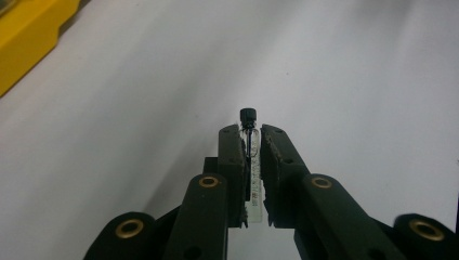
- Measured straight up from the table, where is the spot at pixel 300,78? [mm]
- 0 mm
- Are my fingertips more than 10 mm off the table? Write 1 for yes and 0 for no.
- 1
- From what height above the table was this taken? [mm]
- 142 mm
